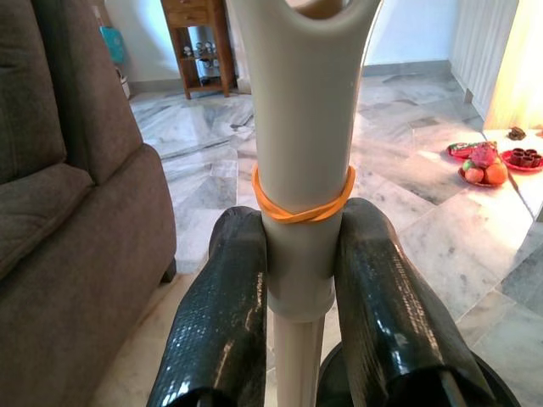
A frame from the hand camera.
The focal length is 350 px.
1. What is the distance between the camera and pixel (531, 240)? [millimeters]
Around 1059 mm.
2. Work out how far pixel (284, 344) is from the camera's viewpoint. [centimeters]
Estimated at 11.8 cm.
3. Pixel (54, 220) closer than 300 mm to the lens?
No
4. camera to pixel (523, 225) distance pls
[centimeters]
That's 111.3 cm.
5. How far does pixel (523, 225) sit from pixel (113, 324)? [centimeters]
My estimate is 123.0 cm.
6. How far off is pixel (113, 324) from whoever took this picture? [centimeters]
77.9 cm from the camera.
